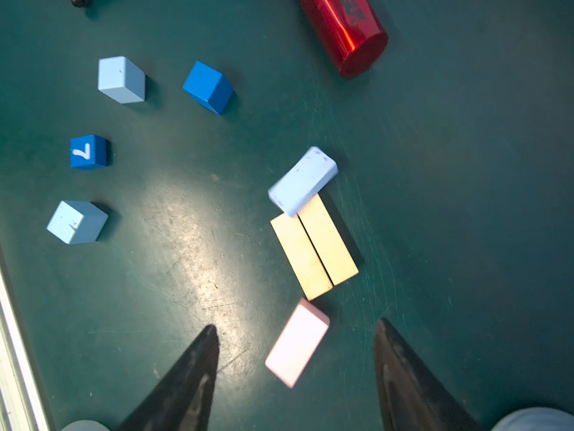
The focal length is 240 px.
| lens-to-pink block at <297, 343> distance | 207 mm |
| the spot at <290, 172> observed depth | 216 mm |
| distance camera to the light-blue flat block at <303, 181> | 213 mm |
